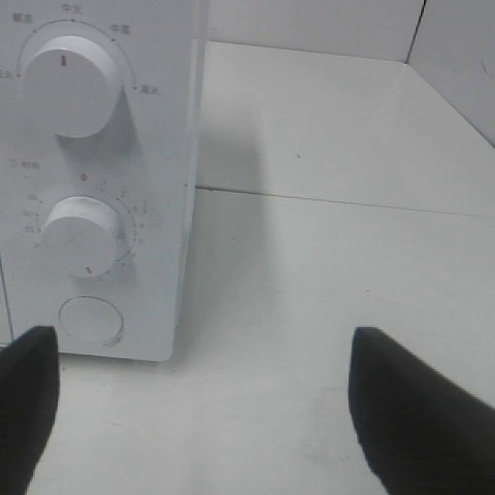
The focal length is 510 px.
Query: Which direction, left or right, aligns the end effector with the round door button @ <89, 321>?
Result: left
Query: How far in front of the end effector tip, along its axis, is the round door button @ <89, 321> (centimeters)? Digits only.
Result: 15.3
